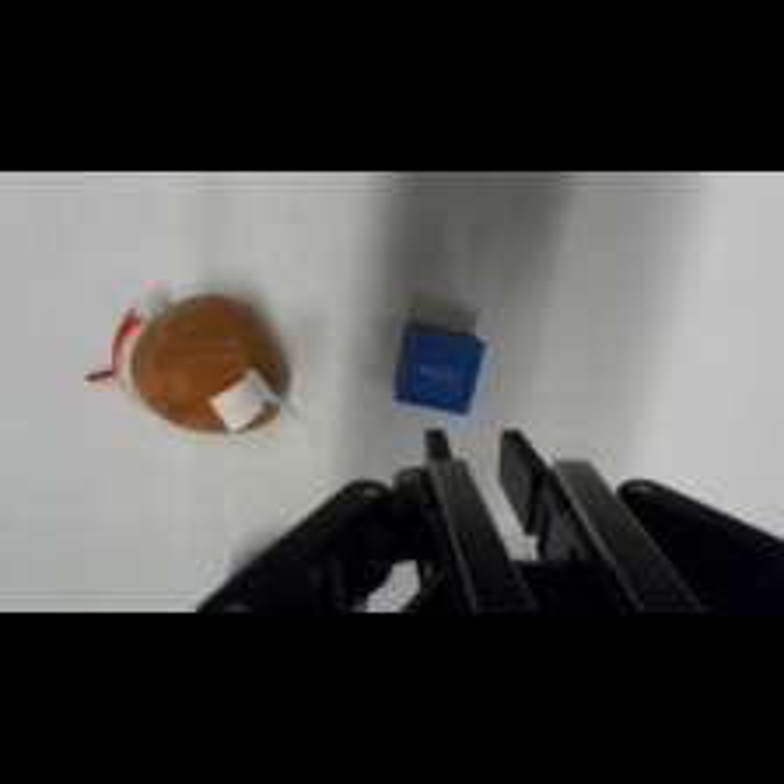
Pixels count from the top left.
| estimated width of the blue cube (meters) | 0.052 |
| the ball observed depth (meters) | 0.274 |
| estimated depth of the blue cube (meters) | 0.299 |
